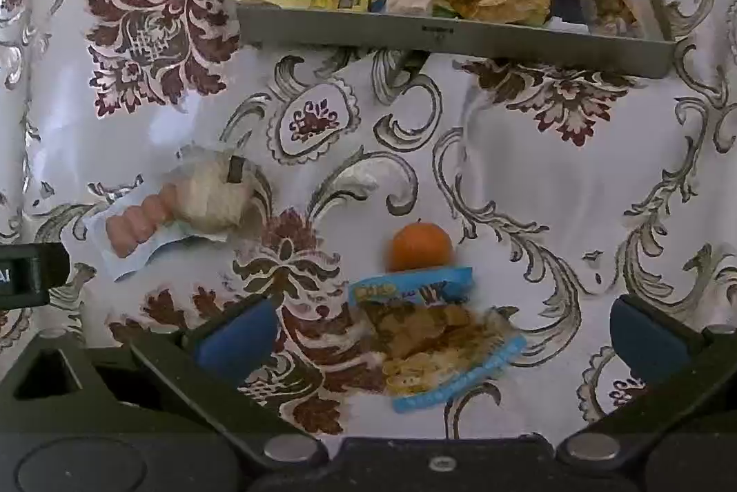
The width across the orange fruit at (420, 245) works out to 3.7 centimeters.
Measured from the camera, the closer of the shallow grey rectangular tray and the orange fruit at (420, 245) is the orange fruit.
